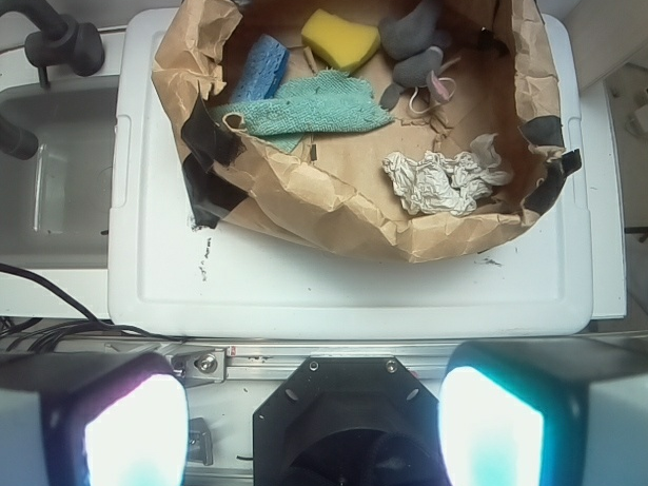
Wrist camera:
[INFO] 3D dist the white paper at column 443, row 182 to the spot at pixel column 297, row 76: 15.5 centimeters
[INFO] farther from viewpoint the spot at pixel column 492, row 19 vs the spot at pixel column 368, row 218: The spot at pixel column 492, row 19
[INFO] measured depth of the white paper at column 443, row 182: 26.1 centimeters
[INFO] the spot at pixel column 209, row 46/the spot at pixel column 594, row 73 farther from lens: The spot at pixel column 594, row 73
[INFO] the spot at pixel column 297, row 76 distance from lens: 30.1 centimeters
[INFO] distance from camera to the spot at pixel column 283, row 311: 28.1 centimeters
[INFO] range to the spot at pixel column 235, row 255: 28.4 centimeters
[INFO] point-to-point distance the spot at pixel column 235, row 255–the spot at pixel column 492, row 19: 26.0 centimeters
